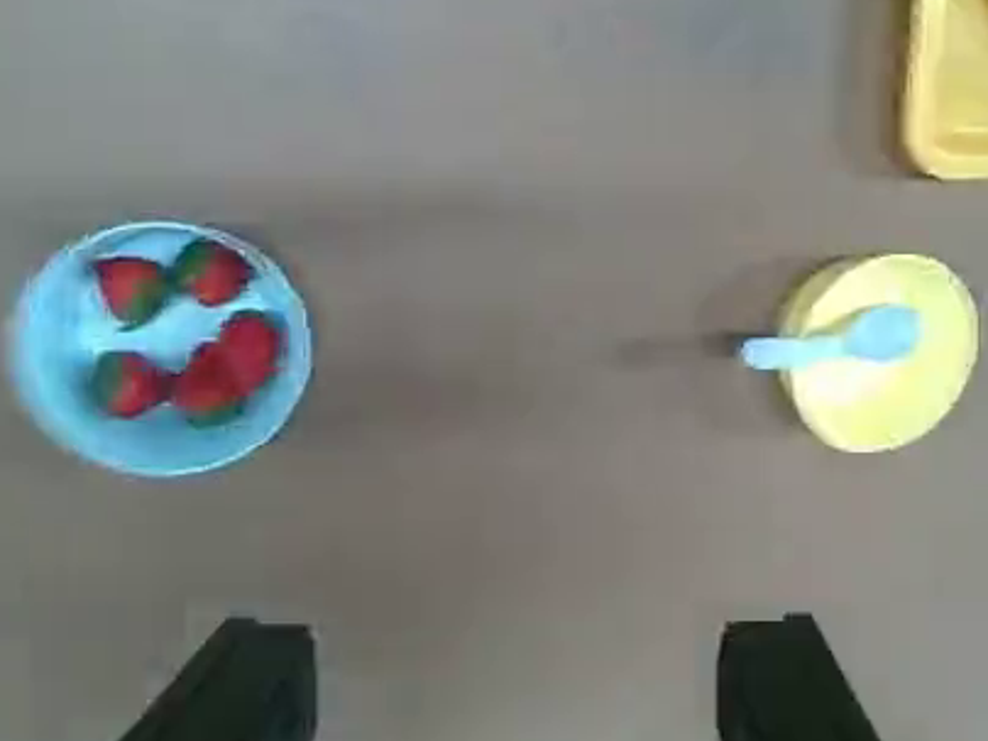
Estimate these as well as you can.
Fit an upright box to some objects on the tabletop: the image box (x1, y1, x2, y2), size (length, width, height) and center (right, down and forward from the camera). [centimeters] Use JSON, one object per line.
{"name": "blue plate", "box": [7, 223, 313, 477], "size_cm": [12.5, 11.0, 4.6], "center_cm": [-15.2, -1.2, 46.2]}
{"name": "yellow bowl", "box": [780, 254, 978, 452], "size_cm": [12.2, 11.3, 4.6], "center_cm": [21.9, -1.4, 54.6]}

